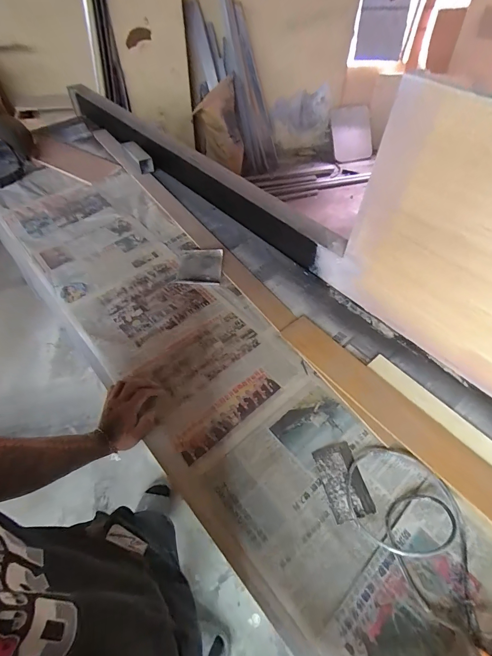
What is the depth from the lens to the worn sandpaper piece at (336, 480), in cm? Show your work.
Opposite edges: (327, 444), (359, 518)
Actual span across the line of sight ~ 13.8 cm
Span in pixels = sqrt((359 - 327)**2 + (518 - 444)**2) = 81 px
Focal length ~ 330 px
Distance from the camera = focal length * actual span / span in pixels = 330 * 13.8 / 81 = 56.2 cm
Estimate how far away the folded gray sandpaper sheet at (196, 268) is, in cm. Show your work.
Opposite edges: (178, 266), (222, 266)
Actual span across the line of sight ~ 12.0 cm
Span in pixels = 222 - 178 = 44 px
Distance from the camera = focal length * actual span / span in pixels = 330 * 12.0 / 44 = 90.0 cm
